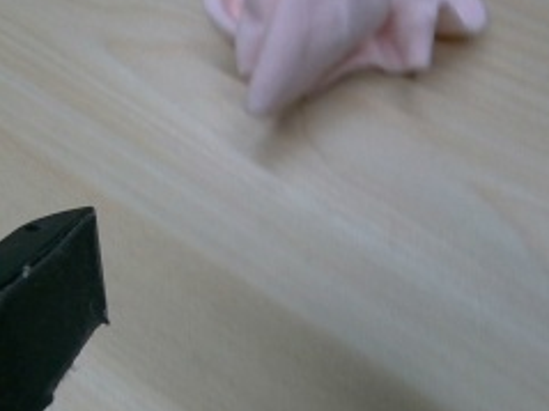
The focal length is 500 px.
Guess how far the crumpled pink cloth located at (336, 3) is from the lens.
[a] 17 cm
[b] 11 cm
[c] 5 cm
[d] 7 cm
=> a
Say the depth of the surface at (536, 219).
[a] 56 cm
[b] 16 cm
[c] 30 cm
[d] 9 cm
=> b
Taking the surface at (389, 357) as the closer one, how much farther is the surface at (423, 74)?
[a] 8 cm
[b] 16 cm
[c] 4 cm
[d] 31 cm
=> c
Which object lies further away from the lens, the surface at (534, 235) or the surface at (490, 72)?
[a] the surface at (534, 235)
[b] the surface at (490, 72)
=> b
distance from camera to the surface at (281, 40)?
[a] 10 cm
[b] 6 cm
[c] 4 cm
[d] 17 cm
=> d
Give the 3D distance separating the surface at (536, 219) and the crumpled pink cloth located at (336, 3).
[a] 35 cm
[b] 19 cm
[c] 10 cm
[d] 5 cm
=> c
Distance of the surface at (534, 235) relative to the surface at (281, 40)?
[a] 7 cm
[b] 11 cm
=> b
